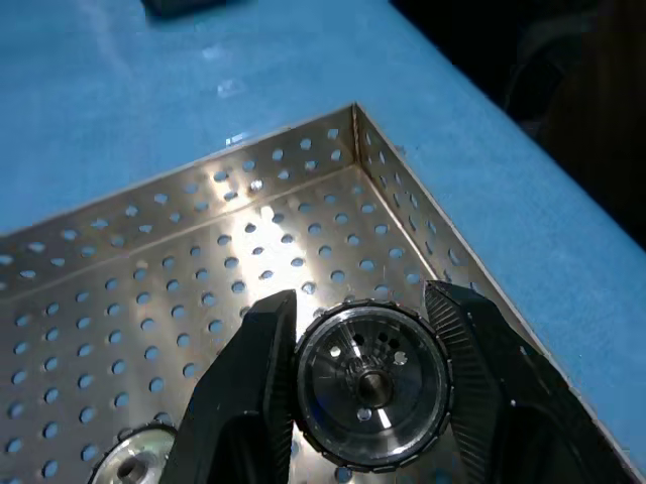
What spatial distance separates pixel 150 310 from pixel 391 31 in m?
0.267

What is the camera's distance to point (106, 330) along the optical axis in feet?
0.633

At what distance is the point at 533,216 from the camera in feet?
0.688

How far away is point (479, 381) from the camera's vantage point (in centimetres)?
6.7

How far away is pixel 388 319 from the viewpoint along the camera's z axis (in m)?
0.086

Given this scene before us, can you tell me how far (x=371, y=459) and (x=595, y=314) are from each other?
0.155 meters

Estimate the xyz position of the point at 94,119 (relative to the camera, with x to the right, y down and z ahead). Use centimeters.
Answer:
(-16.5, -9.1, 28.3)

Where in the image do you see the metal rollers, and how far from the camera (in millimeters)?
(371, 384), 81 millimeters

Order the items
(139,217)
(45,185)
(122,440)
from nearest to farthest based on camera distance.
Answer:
1. (122,440)
2. (139,217)
3. (45,185)

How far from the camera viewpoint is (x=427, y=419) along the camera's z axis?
78 millimetres

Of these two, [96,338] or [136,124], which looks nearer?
[96,338]

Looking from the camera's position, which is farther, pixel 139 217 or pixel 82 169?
pixel 82 169

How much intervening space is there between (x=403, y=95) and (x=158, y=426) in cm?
23.8

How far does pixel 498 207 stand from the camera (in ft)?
0.702

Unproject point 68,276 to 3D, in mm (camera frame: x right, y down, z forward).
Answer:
(-135, 17, 209)

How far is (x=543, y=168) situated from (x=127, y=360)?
24.2 cm

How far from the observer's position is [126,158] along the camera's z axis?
0.848 ft

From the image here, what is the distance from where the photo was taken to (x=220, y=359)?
7.1 centimetres
